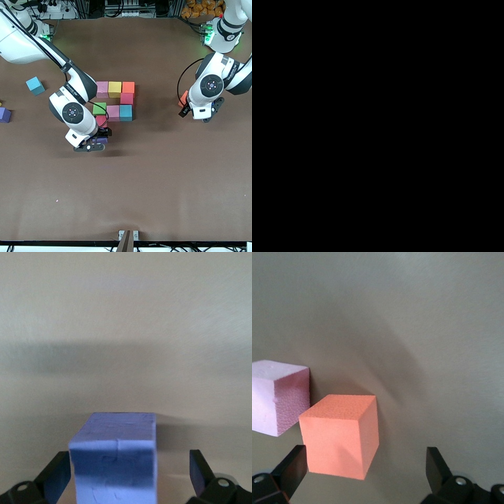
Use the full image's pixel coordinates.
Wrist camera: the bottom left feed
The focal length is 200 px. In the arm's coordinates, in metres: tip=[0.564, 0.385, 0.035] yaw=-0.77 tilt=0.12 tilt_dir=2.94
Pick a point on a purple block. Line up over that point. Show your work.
Purple block: pixel (115, 462)
Going straight down, the gripper lands at: (130, 452)
Offset right in the picture ≈ -0.006 m
Offset up in the picture ≈ 0.009 m, after correcting for the viewing angle (in raw pixels, the point is below the landing spot)
Picture right, in the arm's axes = (cos(yaw), sin(yaw)) = (cos(-0.77), sin(-0.77)) = (0.718, -0.696)
Picture up, in the arm's axes = (-sin(yaw), cos(yaw)) = (0.696, 0.718)
Move = offset right × picture right + offset up × picture up = -0.006 × (0.718, -0.696) + 0.009 × (0.696, 0.718) = (0.002, 0.011) m
Target = tip + move = (0.564, 0.385) + (0.002, 0.011) = (0.566, 0.396) m
Length of the move = √(0.002² + 0.011²) = 0.011 m
Lined up before moving (within 0.02 m)? 0.011 < 0.02, so yes
